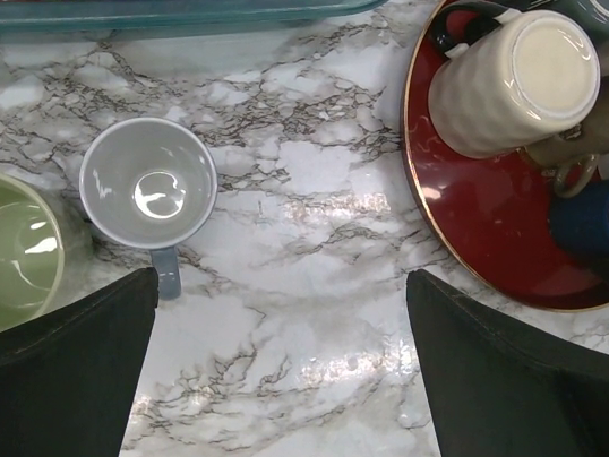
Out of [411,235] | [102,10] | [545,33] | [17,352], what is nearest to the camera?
[17,352]

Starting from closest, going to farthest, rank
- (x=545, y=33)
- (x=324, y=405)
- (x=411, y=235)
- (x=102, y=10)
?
(x=102, y=10)
(x=545, y=33)
(x=324, y=405)
(x=411, y=235)

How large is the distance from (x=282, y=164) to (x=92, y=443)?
25.3 cm

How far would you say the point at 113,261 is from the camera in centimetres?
30.3

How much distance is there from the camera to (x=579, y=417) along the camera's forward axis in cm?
5.9

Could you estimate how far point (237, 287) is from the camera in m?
0.323

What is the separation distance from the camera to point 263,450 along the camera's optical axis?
32.3cm

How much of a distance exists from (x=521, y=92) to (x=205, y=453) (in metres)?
0.326

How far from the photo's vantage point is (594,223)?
1.126 feet

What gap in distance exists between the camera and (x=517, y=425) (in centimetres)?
7.6

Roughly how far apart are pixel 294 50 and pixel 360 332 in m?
0.224

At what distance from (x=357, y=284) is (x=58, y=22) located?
0.839ft

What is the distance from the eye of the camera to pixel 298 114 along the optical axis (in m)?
0.339

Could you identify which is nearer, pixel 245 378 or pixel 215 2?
pixel 215 2

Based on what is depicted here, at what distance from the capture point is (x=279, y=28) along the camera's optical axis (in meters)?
0.337

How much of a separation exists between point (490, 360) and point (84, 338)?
0.087 m

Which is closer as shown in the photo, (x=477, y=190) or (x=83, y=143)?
(x=83, y=143)

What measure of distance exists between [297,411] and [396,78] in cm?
27.3

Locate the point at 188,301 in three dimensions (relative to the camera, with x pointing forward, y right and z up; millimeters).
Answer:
(314, -82, -52)

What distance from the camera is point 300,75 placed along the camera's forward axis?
0.340 meters

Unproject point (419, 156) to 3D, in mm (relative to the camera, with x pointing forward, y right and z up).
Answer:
(357, 92, 58)

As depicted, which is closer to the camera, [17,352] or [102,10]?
[17,352]

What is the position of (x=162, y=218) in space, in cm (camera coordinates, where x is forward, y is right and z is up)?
(31.1, -10.0, 0.7)
